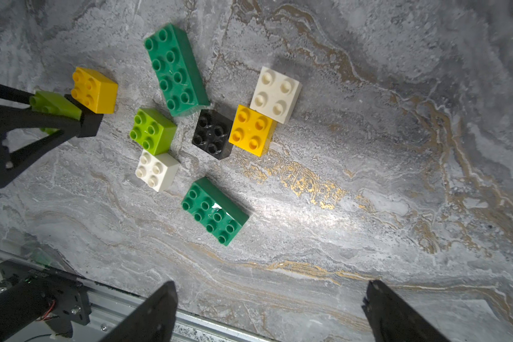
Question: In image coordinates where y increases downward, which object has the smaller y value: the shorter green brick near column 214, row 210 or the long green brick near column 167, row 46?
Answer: The long green brick.

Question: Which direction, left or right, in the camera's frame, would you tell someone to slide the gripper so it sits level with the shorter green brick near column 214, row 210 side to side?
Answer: Left.

